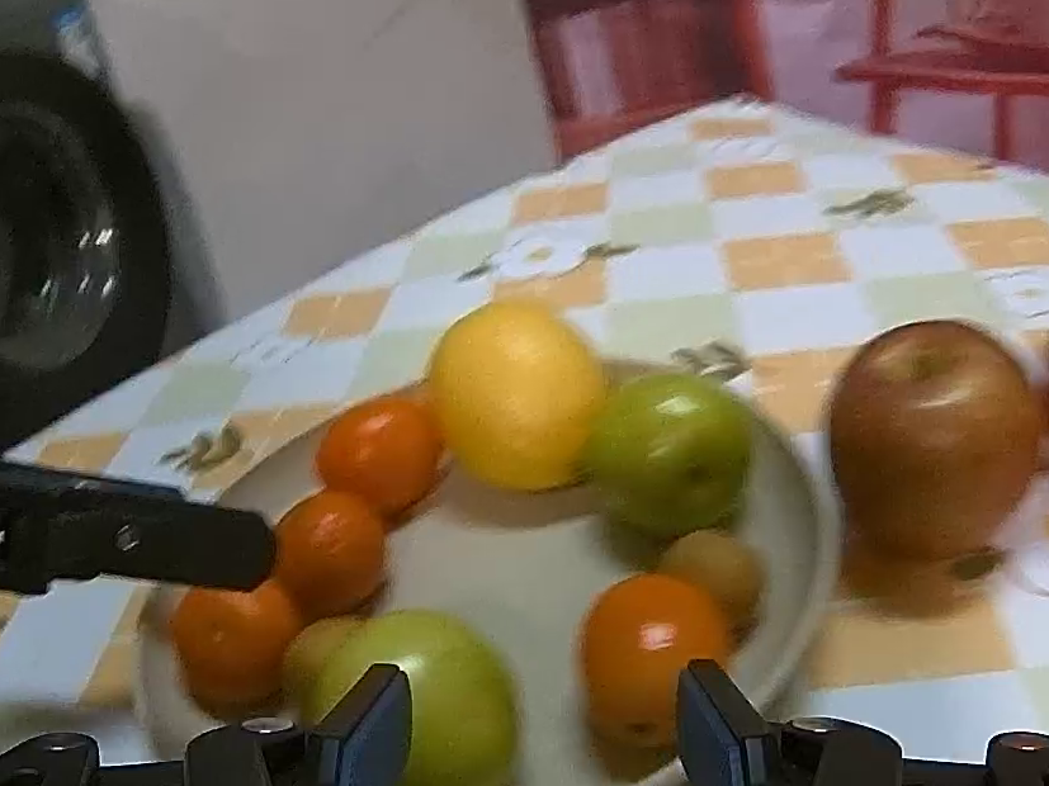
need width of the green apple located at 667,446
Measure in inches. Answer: Roughly 1.8 inches
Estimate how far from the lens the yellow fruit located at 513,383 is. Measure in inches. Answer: Roughly 11.2 inches
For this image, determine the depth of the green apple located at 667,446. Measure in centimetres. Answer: Roughly 25.6 centimetres
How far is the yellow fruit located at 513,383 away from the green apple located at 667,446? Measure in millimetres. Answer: Roughly 54 millimetres
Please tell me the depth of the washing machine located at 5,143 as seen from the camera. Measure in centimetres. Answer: Roughly 99.9 centimetres
